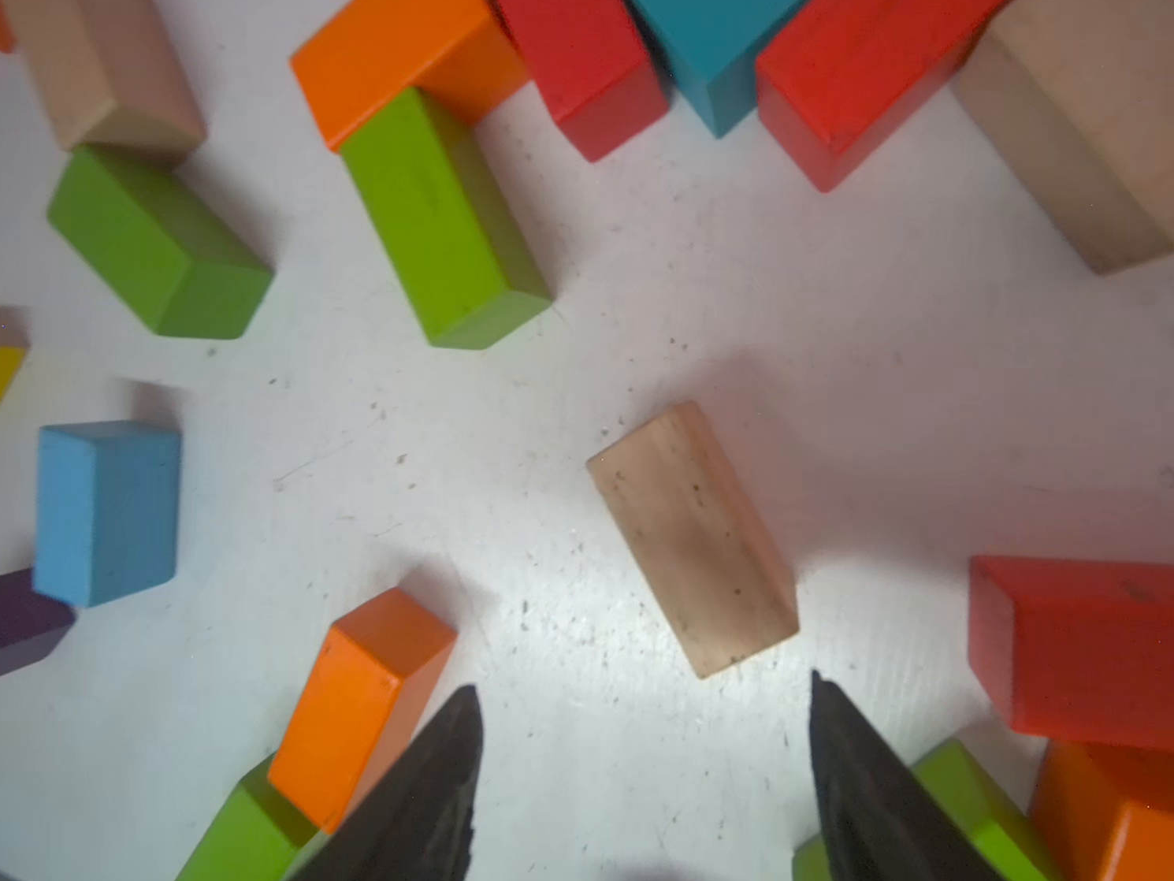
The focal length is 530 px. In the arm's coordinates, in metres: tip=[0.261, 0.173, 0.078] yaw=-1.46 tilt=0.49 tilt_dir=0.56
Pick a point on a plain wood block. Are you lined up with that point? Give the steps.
Plain wood block: at (710, 561)
Going straight down, the gripper lands at: (695, 619)
Offset right in the image ~ 0.004 m
Offset up in the image ~ 0.015 m
Image right, in the arm's axes = (cos(yaw), sin(yaw)) = (cos(-1.46), sin(-1.46)) = (0.111, -0.994)
Image up, in the arm's axes = (-sin(yaw), cos(yaw)) = (0.994, 0.111)
Move = offset right * image right + offset up * image up = 0.004 * (0.111, -0.994) + 0.015 * (0.994, 0.111) = (0.015, -0.002) m
Target = tip + move = (0.261, 0.173) + (0.015, -0.002) = (0.276, 0.171) m
Distance to move = sqrt(0.015**2 + (-0.002)**2) = 0.015 m
Lined up (within 0.02 m)? 0.015 < 0.02, so yes
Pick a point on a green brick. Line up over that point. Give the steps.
Green brick: at (452, 239)
Going straight down, the gripper lands at: (695, 619)
Offset right in the image ~ -0.067 m
Offset up in the image ~ 0.093 m
Image right, in the arm's axes = (cos(yaw), sin(yaw)) = (cos(-1.46), sin(-1.46)) = (0.111, -0.994)
Image up, in the arm's axes = (-sin(yaw), cos(yaw)) = (0.994, 0.111)
Move = offset right * image right + offset up * image up = -0.067 * (0.111, -0.994) + 0.093 * (0.994, 0.111) = (0.085, 0.077) m
Target = tip + move = (0.261, 0.173) + (0.085, 0.077) = (0.346, 0.250) m
Distance to move = sqrt(0.085**2 + 0.077**2) = 0.115 m
Lined up to begin with (within 0.02 m)? 0.115 >= 0.02, so no
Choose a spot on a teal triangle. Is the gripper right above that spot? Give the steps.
Teal triangle: at (715, 6)
Going straight down, the gripper lands at: (695, 619)
Offset right in the image ~ 0.003 m
Offset up in the image ~ 0.139 m
Image right, in the arm's axes = (cos(yaw), sin(yaw)) = (cos(-1.46), sin(-1.46)) = (0.111, -0.994)
Image up, in the arm's axes = (-sin(yaw), cos(yaw)) = (0.994, 0.111)
Move = offset right * image right + offset up * image up = 0.003 * (0.111, -0.994) + 0.139 * (0.994, 0.111) = (0.138, 0.012) m
Target = tip + move = (0.261, 0.173) + (0.138, 0.012) = (0.399, 0.185) m
Distance to move = sqrt(0.138**2 + 0.012**2) = 0.139 m
Lined up (within 0.02 m)? 0.139 >= 0.02, so no
